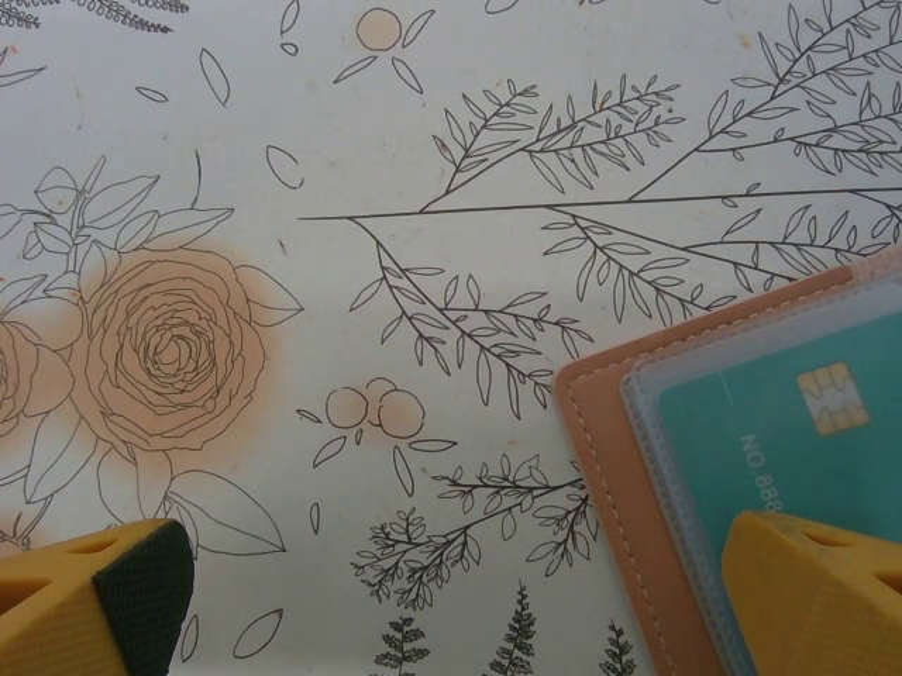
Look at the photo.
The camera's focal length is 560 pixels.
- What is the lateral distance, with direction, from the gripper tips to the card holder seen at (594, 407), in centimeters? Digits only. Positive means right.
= +2.6
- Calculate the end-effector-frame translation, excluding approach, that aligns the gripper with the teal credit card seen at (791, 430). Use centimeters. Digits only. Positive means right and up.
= [+5.8, +1.6]
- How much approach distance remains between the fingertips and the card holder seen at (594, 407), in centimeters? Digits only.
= 1.8
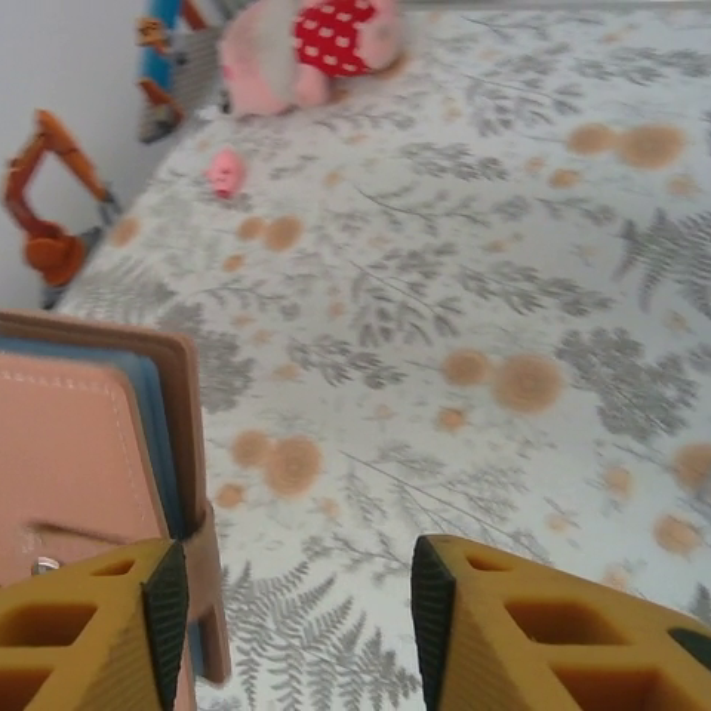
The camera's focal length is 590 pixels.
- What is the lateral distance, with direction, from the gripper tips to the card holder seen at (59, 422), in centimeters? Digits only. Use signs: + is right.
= -4.9
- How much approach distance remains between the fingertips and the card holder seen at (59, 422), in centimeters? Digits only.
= 3.2
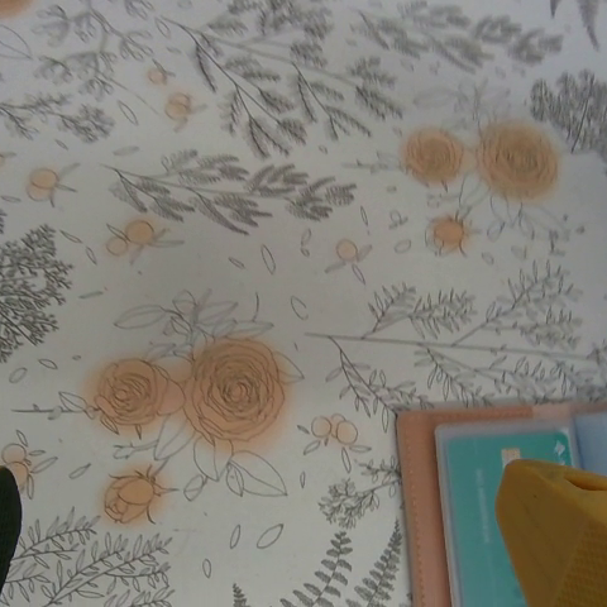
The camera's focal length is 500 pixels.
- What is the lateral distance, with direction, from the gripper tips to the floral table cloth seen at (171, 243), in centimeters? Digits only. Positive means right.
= -3.5
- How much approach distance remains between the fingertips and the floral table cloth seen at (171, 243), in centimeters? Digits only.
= 13.4
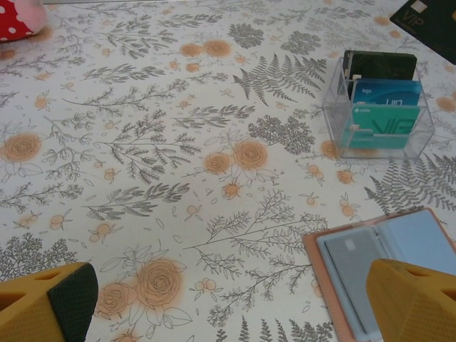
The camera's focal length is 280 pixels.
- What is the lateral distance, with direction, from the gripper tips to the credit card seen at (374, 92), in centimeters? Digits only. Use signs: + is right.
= +17.4
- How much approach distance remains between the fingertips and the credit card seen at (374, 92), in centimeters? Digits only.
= 27.5
